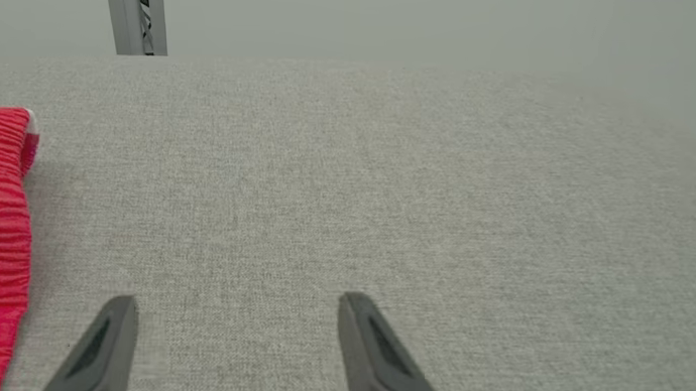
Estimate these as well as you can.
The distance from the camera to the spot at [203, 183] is 21.7 centimetres.
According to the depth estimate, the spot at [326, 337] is 16.3 centimetres from the camera.
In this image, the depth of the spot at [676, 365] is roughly 19.0 centimetres.
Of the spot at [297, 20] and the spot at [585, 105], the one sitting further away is the spot at [297, 20].
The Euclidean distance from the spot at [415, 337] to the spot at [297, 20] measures 55.0 centimetres.
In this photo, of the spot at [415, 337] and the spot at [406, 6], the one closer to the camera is the spot at [415, 337].
